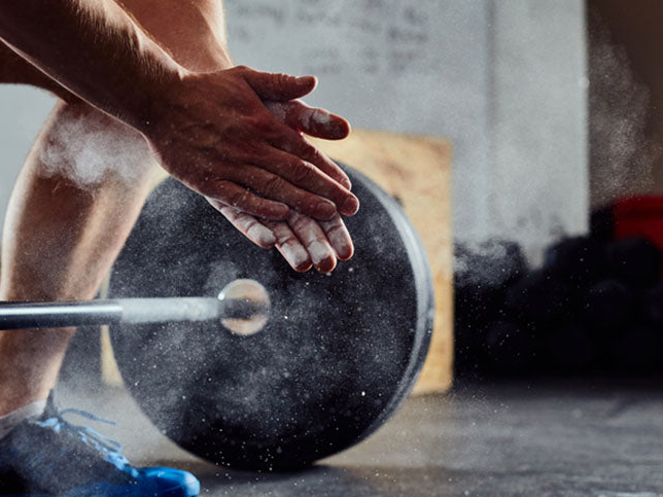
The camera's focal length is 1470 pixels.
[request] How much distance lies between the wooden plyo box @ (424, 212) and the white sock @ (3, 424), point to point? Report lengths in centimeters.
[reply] 167.9 cm
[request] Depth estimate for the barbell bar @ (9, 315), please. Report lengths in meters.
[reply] 1.524 m
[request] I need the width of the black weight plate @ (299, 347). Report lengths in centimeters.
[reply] 41.7 cm
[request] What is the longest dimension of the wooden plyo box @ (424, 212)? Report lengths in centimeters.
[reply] 90.1 cm
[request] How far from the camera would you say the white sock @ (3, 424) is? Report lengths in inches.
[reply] 69.9 in
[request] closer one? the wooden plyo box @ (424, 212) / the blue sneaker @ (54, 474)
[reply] The blue sneaker
